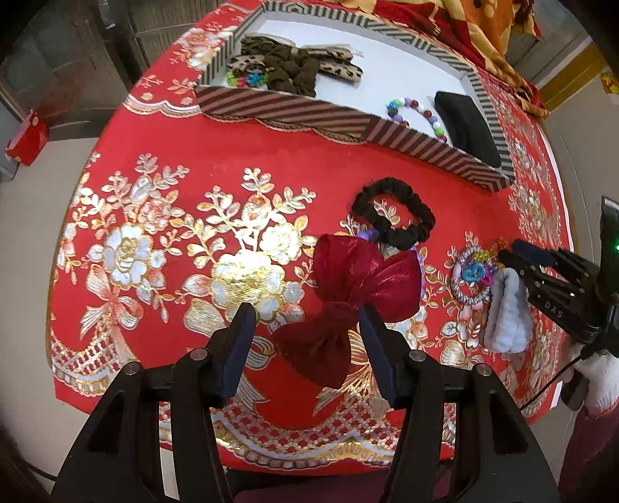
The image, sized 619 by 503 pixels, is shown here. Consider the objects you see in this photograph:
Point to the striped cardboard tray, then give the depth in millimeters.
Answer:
(294, 116), 174 millimeters

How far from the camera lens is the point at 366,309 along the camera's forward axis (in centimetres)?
10.9

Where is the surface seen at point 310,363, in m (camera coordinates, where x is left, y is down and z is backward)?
(-0.003, 0.072, -0.144)

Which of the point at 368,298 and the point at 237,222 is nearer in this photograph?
the point at 368,298

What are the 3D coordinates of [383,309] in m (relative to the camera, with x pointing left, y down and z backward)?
(-0.050, 0.036, -0.145)

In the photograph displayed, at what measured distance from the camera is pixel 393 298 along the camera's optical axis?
0.146 meters

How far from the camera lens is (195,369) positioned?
6.6 centimetres

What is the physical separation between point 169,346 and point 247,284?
0.076 meters

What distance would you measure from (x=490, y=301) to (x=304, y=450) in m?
0.223

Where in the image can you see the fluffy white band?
(507, 313)

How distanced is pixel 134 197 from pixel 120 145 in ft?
0.206

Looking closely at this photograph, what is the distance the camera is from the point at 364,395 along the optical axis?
0.511ft

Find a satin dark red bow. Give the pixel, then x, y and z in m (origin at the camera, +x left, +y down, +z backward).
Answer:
(348, 298), at (-0.025, 0.027, -0.139)

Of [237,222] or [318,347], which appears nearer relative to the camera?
[318,347]

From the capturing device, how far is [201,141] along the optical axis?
0.567 ft

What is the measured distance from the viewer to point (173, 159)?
0.547 ft

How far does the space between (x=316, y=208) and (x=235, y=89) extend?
11.6 cm

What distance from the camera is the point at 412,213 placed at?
186 millimetres

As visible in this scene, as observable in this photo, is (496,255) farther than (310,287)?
Yes

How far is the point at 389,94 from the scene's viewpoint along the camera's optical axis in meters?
0.211

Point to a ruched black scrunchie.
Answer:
(395, 217)
